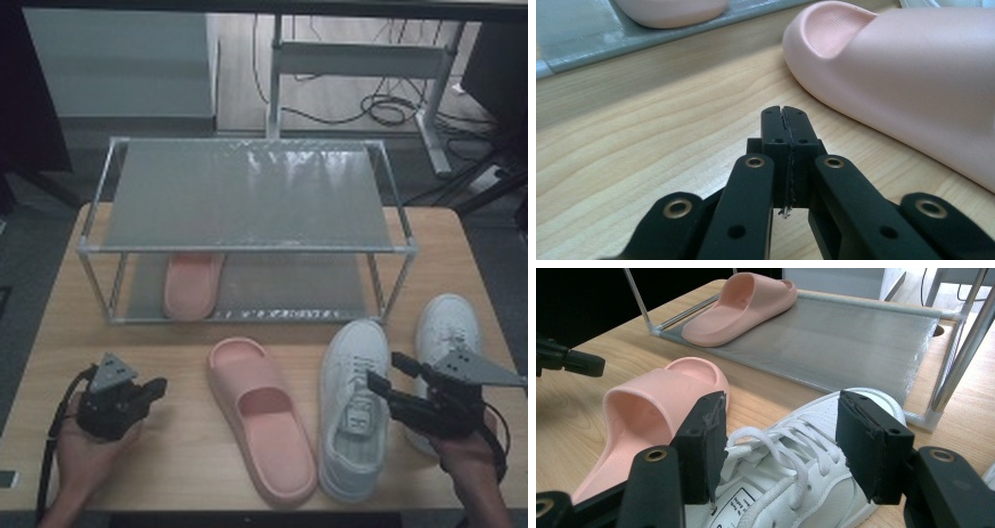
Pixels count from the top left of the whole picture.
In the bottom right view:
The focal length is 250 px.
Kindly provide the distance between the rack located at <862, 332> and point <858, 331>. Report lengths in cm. It comes to 0.6 cm.
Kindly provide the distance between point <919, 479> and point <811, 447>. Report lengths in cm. It comes to 9.2 cm.
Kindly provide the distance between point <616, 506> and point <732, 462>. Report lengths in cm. It comes to 9.8 cm.
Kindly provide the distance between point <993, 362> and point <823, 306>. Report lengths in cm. It comes to 27.4 cm.
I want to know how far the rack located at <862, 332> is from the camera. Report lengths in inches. That's 15.7 in.
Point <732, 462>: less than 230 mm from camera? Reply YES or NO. YES
